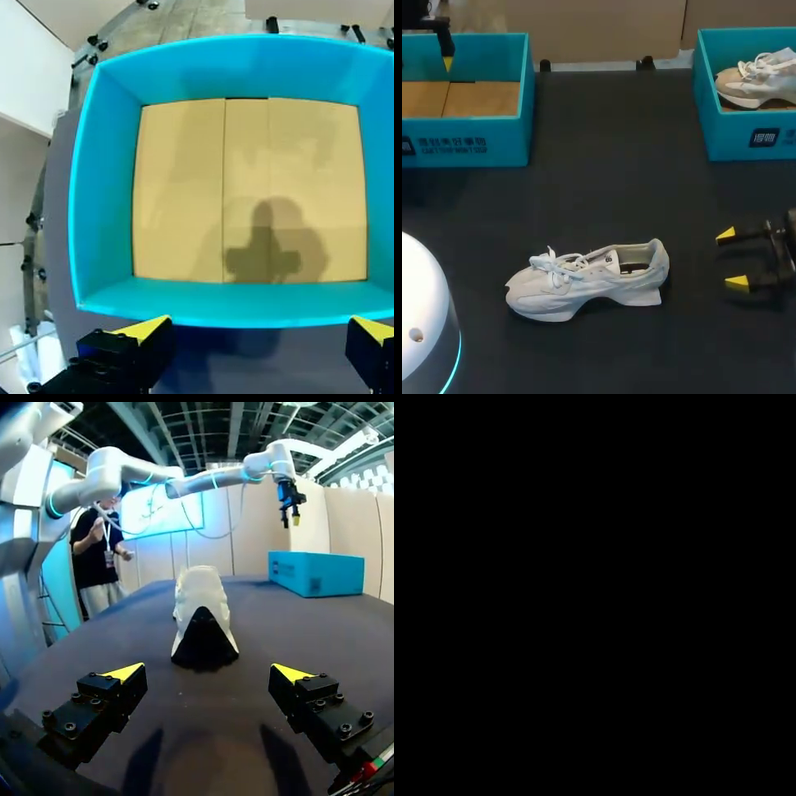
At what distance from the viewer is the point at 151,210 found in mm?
370

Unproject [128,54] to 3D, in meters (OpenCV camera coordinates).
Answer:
(-0.097, -0.177, 0.262)

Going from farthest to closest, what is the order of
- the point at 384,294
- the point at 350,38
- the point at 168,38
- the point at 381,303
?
the point at 168,38 → the point at 350,38 → the point at 384,294 → the point at 381,303

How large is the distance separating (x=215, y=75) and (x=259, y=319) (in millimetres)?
299

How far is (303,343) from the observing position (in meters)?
0.290

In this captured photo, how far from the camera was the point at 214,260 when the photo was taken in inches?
13.24

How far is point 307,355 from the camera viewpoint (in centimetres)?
28.5

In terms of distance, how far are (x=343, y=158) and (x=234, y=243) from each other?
0.671ft

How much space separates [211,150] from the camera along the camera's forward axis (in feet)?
1.174

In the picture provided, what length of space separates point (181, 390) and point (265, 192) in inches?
14.34

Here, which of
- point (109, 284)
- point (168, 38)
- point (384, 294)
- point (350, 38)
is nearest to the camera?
point (384, 294)

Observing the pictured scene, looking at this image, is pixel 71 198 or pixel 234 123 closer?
pixel 71 198

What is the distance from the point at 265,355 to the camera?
0.992ft

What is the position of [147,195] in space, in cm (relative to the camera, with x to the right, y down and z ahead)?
(-7.9, -0.4, 37.5)

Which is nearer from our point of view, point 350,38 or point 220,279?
point 220,279

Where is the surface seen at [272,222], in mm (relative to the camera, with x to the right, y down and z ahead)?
(103, 35, 323)

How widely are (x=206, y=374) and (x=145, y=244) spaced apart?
23.3cm

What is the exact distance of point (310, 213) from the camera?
31.0 centimetres

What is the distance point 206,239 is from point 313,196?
0.537ft

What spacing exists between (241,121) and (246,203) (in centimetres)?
12.5

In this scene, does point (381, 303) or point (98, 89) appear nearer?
point (381, 303)

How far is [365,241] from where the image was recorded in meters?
0.283

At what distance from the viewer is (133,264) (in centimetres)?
36.9
